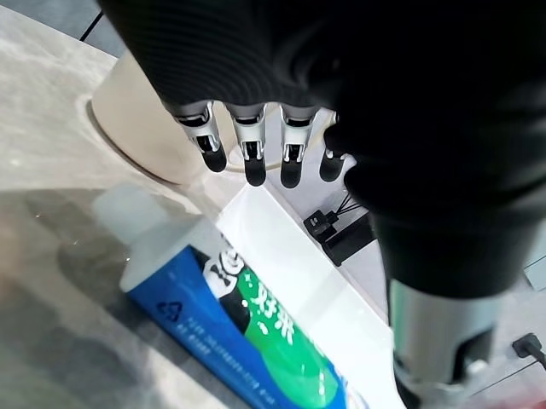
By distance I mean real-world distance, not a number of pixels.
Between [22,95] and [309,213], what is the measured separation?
45.3cm

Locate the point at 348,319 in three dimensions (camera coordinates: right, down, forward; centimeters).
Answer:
(13.2, 18.8, 50.5)

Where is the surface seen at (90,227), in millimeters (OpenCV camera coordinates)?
(-100, 4, 143)

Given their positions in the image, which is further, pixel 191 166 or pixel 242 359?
pixel 191 166

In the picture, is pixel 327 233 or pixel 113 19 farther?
pixel 327 233

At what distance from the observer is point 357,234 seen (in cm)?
50.6

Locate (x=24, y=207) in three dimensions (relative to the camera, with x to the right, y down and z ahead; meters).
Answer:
(-0.119, -0.006, 0.125)

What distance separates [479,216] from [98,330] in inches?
5.67

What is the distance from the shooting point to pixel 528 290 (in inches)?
24.21

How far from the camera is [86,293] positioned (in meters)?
0.12

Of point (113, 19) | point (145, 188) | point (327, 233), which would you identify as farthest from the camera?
point (327, 233)

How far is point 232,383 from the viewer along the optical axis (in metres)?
0.16

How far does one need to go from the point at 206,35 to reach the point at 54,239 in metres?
0.13

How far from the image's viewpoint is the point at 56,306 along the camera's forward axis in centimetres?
11.2

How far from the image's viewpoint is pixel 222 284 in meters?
0.15

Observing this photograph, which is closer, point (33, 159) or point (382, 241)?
point (382, 241)

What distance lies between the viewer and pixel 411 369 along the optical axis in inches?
2.85

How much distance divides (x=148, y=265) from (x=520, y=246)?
0.474 feet

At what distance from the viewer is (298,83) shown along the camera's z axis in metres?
0.06

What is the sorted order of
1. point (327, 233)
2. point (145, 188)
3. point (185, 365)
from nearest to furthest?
point (185, 365), point (145, 188), point (327, 233)

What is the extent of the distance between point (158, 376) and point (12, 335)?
0.06m

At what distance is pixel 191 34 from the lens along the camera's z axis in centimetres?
5.3
